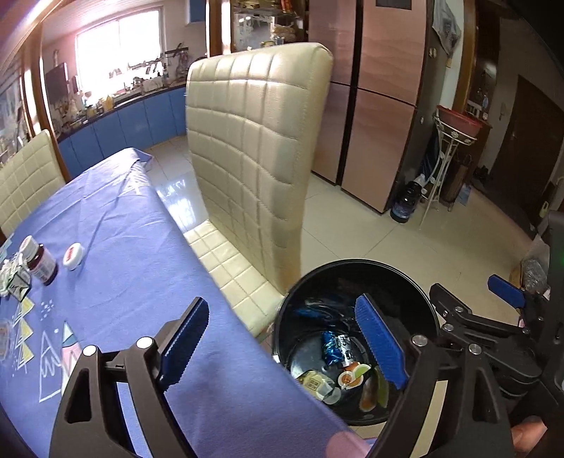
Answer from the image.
[request] How far off is the cream quilted chair at (x=254, y=148) from whoever took this picture? Use a full sentence.
[reply] The camera sees the cream quilted chair at (x=254, y=148) at a depth of 316 mm.
[request] Find the distance between the black round trash bin at (x=405, y=301) and the camera. Use a full sentence.
[reply] The black round trash bin at (x=405, y=301) lies at roughly 284 mm from the camera.
[request] Distance from the point at (x=131, y=233) to the blue cloth at (x=116, y=247)? Use a full sentence.
[reply] The direct distance between the blue cloth at (x=116, y=247) and the point at (x=131, y=233) works out to 28 mm.
[request] Depth of the crumpled blue foil wrapper at (x=330, y=347) from the viewer? Use a full sentence.
[reply] The distance between the lens and the crumpled blue foil wrapper at (x=330, y=347) is 420 mm.
[request] Is the point at (x=184, y=348) or the blue cloth at (x=116, y=247) the nearer one? Use a full sentence.
[reply] In the comparison between the point at (x=184, y=348) and the blue cloth at (x=116, y=247), the closer to the camera is the point at (x=184, y=348).
